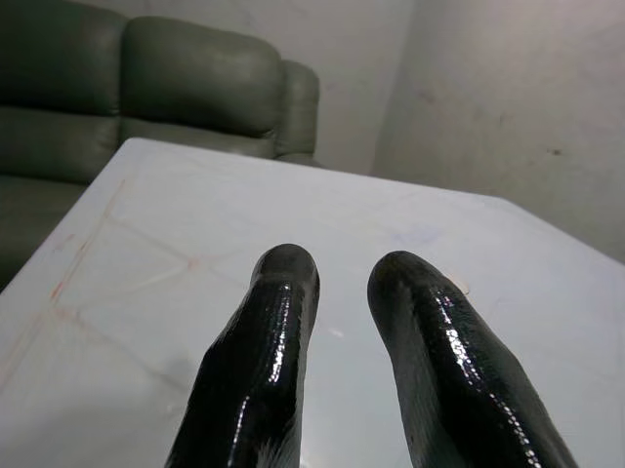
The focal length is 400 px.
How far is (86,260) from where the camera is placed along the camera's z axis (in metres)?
0.315

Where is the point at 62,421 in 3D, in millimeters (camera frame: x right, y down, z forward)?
(-124, 92, 191)

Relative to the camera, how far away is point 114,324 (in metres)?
0.259

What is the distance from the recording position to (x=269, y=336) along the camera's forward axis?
6.3 centimetres

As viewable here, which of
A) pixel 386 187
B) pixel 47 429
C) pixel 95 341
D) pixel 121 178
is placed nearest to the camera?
pixel 47 429

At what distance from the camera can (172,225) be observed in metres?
0.407

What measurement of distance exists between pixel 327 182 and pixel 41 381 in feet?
2.040

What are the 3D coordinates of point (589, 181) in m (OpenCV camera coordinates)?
(0.582, -0.109, 0.846)

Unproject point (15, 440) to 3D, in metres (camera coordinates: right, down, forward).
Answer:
(-0.137, 0.094, 0.179)

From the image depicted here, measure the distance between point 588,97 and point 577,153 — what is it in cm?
12.0

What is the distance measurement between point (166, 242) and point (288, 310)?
0.332 meters

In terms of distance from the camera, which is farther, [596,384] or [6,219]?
[6,219]

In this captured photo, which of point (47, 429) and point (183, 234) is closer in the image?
point (47, 429)

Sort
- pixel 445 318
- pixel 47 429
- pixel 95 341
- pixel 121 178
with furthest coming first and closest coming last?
1. pixel 121 178
2. pixel 95 341
3. pixel 47 429
4. pixel 445 318

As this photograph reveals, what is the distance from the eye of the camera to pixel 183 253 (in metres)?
0.362

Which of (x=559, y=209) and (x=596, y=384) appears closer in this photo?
(x=596, y=384)

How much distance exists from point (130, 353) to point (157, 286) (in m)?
0.076

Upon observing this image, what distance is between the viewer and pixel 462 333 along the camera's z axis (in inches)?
2.57

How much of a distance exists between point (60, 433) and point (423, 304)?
198mm

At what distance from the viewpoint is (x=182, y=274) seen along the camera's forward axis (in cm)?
32.9

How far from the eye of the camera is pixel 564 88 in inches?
35.52

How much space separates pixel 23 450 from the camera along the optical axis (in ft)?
0.575

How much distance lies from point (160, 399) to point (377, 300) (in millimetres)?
173
